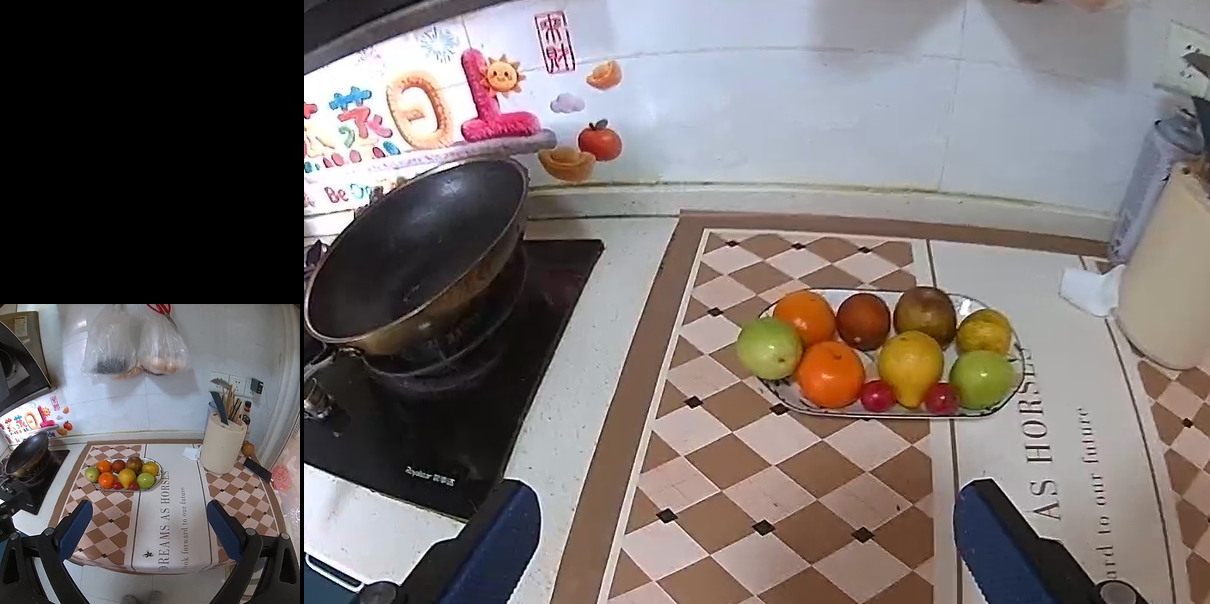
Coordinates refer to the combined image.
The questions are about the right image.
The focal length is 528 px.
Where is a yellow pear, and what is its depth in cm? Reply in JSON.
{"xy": [911, 363], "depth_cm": 44.4}
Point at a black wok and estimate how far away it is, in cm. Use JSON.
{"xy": [418, 264], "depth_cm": 58.2}
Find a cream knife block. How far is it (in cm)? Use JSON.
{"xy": [1193, 285], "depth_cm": 40.3}
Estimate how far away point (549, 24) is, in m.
0.52
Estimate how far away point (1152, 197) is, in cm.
48.6
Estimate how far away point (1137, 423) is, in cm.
43.8
